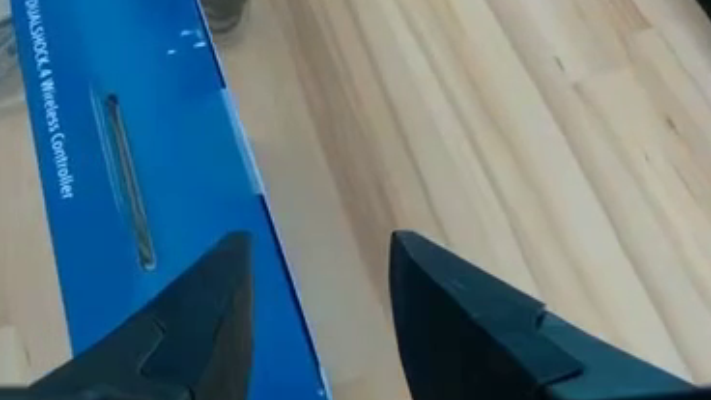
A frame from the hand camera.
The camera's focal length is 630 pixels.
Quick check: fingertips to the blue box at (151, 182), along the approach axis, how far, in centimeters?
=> 7.7 centimeters
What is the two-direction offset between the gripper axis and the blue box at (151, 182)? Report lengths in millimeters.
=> Left by 46 millimeters; down by 20 millimeters
